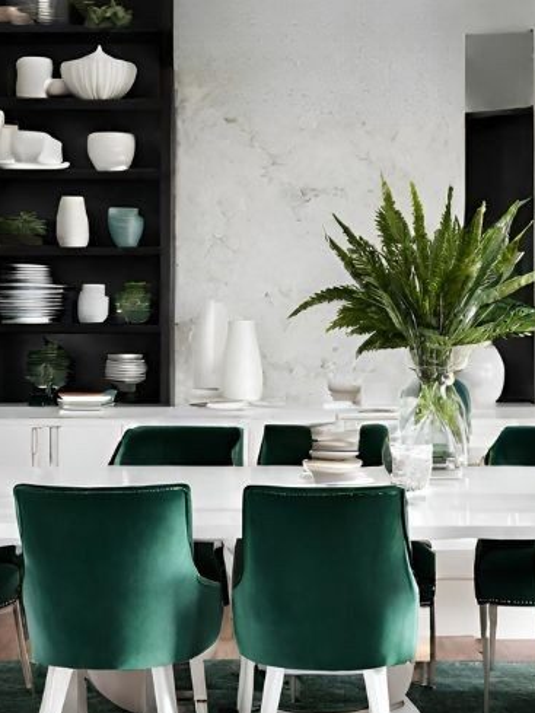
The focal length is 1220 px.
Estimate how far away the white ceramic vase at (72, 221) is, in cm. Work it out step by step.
Opposite edges: (73, 195), (72, 248)
Real size ≈ 23.9 cm
Size in pixels = √((73 - 72)² + (248 - 195)²) = 53 px
Distance = focal length · real size / size in pixels = 1220 · 23.9 / 53 = 550.2 cm
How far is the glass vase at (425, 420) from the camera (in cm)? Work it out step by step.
Opposite edges: (454, 348), (443, 477)
Real size ≈ 35.8 cm
Size in pixels = √((454 - 443)² + (477 - 348)²) = 129 px
Distance = focal length · real size / size in pixels = 1220 · 35.8 / 129 = 338.6 cm
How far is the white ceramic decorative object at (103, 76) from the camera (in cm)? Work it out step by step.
Opposite edges: (60, 73), (137, 73)
Real size ≈ 34.6 cm
Size in pixels = 137 - 60 = 77 px
Distance = focal length · real size / size in pixels = 1220 · 34.6 / 77 = 548.2 cm
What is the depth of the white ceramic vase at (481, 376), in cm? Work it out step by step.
Opposite edges: (482, 344), (482, 408)
Real size ≈ 27.5 cm
Size in pixels = 408 - 344 = 64 px
Distance = focal length · real size / size in pixels = 1220 · 27.5 / 64 = 524.2 cm
